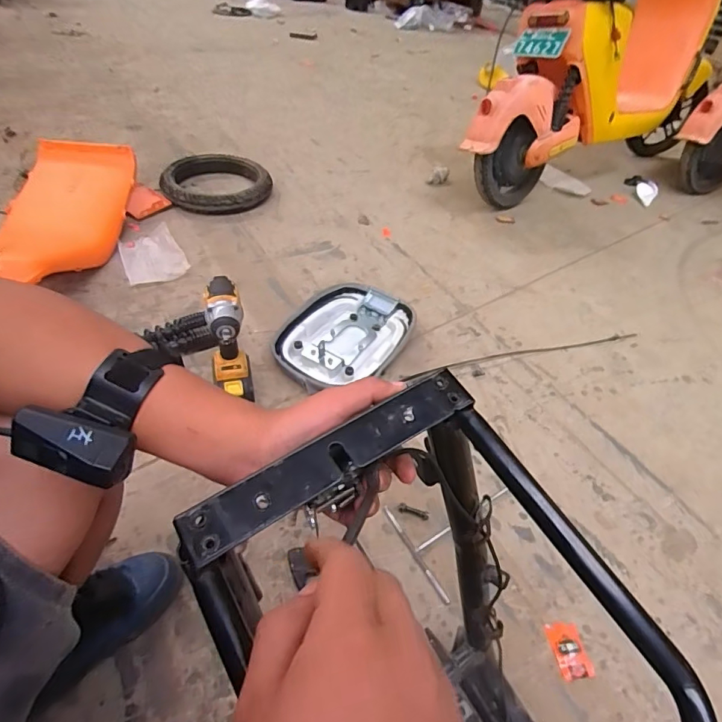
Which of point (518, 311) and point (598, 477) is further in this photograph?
point (518, 311)

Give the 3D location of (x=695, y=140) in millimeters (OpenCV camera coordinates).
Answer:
(1349, -892, 1848)

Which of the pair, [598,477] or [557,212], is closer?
[598,477]

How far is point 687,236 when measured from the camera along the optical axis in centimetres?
173.3

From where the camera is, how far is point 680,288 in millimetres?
1480

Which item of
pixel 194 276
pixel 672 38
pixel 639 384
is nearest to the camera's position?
pixel 639 384

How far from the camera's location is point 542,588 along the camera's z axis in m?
0.763

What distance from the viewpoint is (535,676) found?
2.195 ft

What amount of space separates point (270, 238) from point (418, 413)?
1266 mm

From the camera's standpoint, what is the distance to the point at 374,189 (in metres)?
1.768

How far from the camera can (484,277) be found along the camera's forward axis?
141.5 centimetres

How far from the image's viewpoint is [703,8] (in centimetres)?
174.1

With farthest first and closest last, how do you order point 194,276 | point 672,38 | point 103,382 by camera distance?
point 672,38, point 194,276, point 103,382

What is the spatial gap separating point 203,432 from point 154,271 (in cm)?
108.4

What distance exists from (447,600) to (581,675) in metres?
0.213

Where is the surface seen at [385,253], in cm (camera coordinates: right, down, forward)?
(8.0, -34.4, 147.5)

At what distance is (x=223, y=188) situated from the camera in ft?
5.605

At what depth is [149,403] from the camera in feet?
1.049

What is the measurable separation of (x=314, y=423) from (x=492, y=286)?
1181mm

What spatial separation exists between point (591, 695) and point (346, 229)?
135.6cm

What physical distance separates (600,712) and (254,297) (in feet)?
3.576

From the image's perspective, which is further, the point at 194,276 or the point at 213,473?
the point at 194,276

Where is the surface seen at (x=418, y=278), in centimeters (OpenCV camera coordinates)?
(17.3, -24.9, 138.5)
